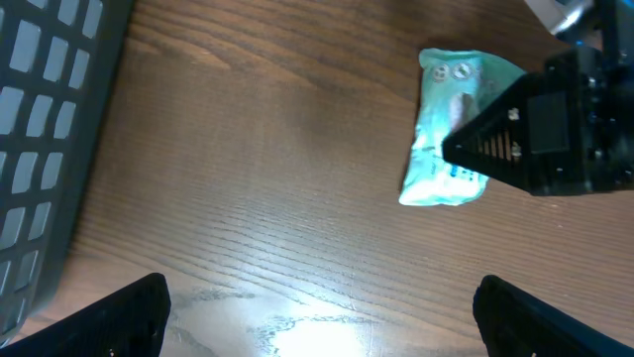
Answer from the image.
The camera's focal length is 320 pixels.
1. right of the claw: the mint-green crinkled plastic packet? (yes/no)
Yes
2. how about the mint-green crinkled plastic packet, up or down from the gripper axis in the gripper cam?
up
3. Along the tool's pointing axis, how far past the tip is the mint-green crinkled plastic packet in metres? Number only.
0.173
